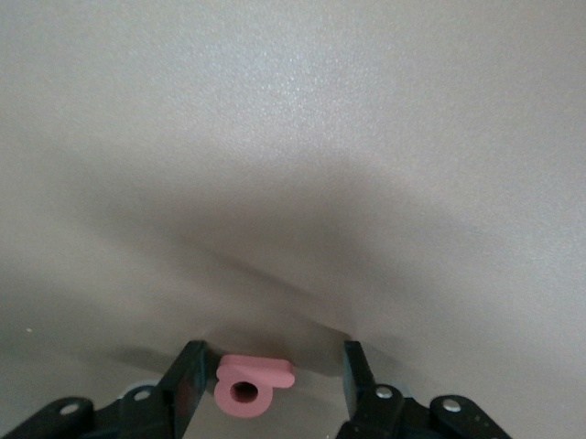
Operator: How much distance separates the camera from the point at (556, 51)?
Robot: Somewhere near 13.1 centimeters.
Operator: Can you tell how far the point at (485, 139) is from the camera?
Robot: Somewhere near 13.7 centimeters.
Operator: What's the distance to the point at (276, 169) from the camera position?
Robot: It's about 13.8 centimeters away.
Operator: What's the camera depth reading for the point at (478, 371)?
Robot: Approximately 15.8 centimeters.
